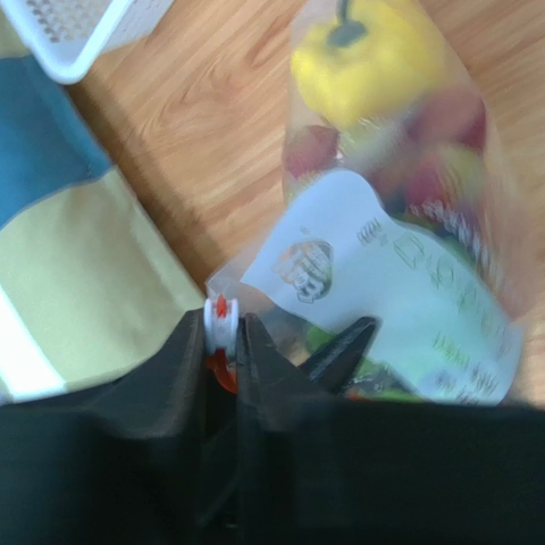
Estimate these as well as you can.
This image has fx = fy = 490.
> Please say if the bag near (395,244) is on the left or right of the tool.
Right
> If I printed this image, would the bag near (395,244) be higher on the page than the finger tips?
Yes
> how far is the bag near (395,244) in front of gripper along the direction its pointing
4 centimetres
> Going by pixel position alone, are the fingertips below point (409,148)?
Yes
